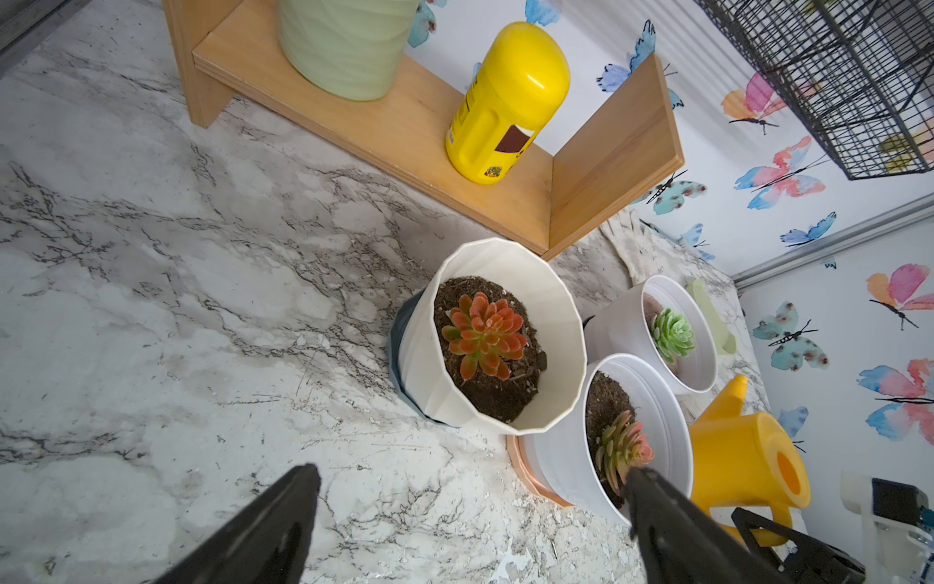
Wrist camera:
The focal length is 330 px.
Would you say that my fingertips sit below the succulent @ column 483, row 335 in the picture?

yes

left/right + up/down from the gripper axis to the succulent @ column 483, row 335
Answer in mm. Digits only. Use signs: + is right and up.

(9, -46)

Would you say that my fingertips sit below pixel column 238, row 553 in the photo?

no

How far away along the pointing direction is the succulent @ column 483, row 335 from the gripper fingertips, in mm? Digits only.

144

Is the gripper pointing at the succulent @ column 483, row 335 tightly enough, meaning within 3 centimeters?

no

